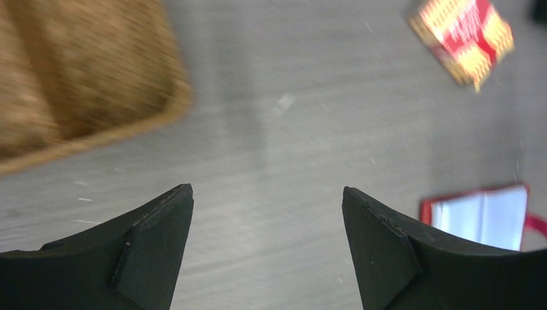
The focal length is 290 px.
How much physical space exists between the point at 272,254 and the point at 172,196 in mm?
202

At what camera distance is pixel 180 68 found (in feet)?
0.781

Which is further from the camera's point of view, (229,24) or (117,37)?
(229,24)

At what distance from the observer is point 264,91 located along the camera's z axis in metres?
0.271

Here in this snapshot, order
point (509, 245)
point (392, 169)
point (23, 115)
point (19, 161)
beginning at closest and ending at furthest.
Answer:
point (19, 161) → point (23, 115) → point (392, 169) → point (509, 245)

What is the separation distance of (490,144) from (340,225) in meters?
0.210

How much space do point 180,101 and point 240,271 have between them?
175 millimetres

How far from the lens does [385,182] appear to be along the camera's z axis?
0.321 metres

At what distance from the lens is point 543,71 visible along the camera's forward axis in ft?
1.156

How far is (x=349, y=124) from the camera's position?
0.978ft

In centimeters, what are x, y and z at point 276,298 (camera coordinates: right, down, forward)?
(0.4, 15.2, 31.1)

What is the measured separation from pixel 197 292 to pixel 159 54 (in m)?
0.223

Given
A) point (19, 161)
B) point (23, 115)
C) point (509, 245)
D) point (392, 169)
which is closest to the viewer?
point (19, 161)

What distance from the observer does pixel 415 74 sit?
0.308 m

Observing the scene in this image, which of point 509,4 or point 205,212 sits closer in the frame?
point 205,212

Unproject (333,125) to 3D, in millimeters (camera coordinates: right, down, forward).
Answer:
(60, -30, 294)

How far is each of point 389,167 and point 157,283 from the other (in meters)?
0.275

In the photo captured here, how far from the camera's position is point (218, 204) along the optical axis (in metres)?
0.277

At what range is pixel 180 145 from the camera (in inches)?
10.23

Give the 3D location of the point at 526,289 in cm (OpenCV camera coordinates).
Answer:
(4.0, 2.1, 4.6)

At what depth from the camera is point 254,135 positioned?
0.904 feet

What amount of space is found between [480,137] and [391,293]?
33.5 cm

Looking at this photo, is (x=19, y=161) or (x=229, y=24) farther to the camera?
(x=229, y=24)
